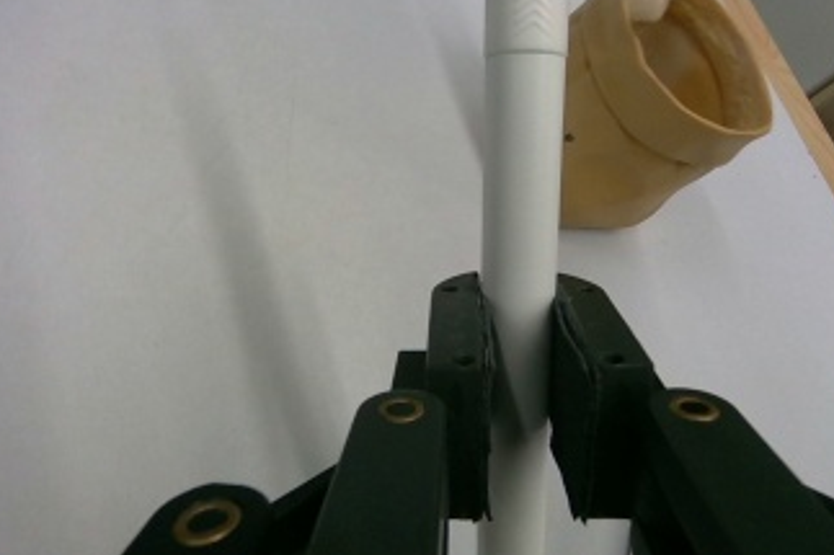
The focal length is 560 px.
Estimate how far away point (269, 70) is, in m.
0.20
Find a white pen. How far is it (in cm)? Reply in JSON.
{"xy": [522, 179], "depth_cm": 9.1}
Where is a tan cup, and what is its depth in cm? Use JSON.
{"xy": [651, 101], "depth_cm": 17.2}
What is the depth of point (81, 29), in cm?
17.7
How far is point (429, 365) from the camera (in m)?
0.08
